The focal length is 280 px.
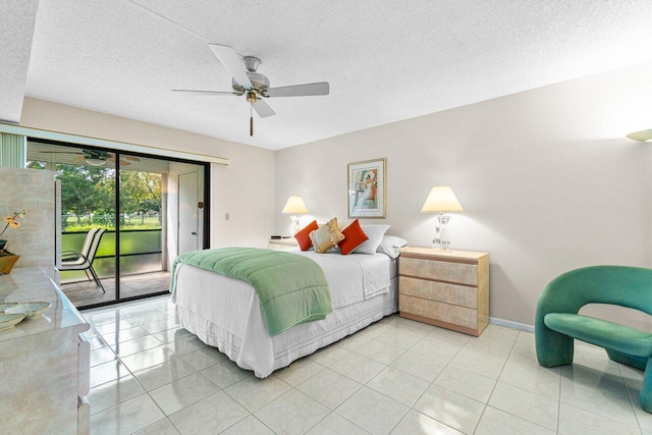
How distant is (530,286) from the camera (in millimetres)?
2896

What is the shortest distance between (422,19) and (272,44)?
108cm

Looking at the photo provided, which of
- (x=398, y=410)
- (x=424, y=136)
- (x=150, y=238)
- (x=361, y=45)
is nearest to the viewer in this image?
(x=398, y=410)

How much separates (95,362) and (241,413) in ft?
4.84

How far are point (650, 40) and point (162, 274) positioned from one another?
19.8 ft

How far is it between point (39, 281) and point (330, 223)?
271 centimetres

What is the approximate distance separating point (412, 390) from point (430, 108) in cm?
298

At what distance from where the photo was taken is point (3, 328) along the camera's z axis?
930 millimetres

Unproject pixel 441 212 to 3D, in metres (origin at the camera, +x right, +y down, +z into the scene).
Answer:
(1.36, -0.06, 3.34)

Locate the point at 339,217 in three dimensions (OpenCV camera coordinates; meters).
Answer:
(0.22, 0.00, 4.57)

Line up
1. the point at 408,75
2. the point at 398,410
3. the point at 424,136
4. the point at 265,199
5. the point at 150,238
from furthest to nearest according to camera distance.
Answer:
the point at 265,199, the point at 150,238, the point at 424,136, the point at 408,75, the point at 398,410

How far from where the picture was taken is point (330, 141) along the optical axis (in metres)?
4.71

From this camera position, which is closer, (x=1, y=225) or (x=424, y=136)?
(x=1, y=225)

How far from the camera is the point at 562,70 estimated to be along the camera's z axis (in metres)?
2.54

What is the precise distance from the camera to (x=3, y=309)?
1092 mm

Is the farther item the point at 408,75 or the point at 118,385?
the point at 408,75

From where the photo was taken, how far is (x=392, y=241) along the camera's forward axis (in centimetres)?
356

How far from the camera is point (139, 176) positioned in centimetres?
409

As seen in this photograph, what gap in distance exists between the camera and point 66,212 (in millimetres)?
3564

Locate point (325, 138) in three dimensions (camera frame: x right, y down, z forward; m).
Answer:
(-0.01, -1.33, 4.76)

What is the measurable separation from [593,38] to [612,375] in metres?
2.50

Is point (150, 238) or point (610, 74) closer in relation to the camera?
point (610, 74)

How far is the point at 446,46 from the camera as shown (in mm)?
2174
